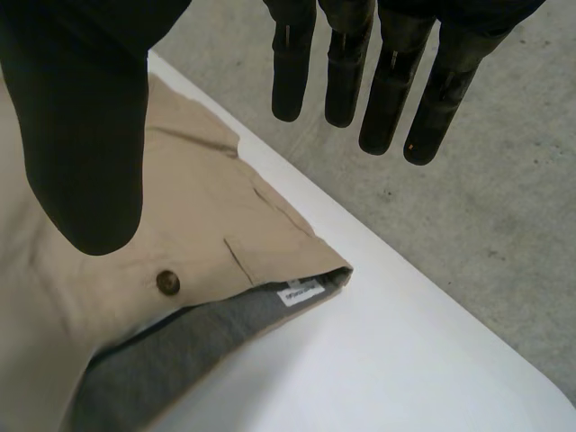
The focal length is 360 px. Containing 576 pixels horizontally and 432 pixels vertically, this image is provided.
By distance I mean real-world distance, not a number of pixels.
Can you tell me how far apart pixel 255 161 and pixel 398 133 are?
10.44 inches

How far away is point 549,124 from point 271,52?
1.674 feet

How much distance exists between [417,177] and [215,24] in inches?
21.21

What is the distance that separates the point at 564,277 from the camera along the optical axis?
0.566 metres

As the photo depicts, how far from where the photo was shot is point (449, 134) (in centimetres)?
60.9

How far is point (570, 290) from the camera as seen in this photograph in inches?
22.25

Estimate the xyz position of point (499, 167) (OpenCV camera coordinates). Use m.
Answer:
(0.356, -0.075, 0.584)

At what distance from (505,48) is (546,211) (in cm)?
27.0

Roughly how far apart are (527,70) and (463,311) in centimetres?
40.8

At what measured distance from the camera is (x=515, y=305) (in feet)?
1.976

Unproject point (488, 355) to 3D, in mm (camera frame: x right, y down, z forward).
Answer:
(303, 213, 523)

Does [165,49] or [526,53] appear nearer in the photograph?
[526,53]

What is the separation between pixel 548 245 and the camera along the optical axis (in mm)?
569

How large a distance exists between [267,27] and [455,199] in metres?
0.498

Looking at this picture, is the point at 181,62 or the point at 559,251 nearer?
the point at 559,251

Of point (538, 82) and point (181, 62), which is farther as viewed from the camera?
point (181, 62)

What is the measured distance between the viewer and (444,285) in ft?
2.117

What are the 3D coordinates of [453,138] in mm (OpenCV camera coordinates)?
(289, -129, 607)

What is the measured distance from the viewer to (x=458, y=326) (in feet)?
1.834

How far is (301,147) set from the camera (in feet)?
2.384

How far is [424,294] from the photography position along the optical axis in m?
0.583
